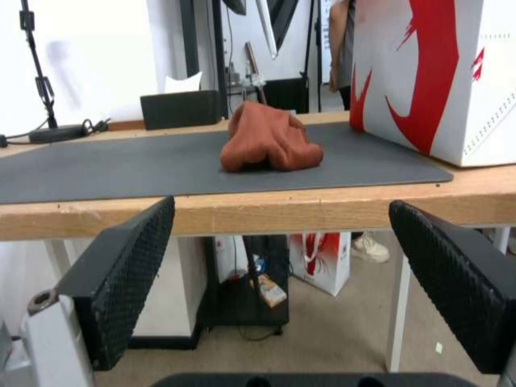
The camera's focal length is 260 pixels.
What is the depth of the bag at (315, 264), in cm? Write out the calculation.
Actual span: about 32.6 cm
Edge pixels: (291, 264), (349, 264)
Span in pixels = 349 - 291 = 58 px
Distance = focal length * actual span / span in pixels = 260 * 32.6 / 58 = 146.1 cm
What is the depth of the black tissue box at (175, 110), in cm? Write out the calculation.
Actual span: about 24.6 cm
Edge pixels: (143, 113), (220, 106)
Span in pixels = sqrt((220 - 143)^2 + (113 - 106)^2) = 77 px
Distance = focal length * actual span / span in pixels = 260 * 24.6 / 77 = 83.1 cm
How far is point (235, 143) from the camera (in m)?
0.339
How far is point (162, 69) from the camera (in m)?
0.976
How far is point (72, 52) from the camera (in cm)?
92.2
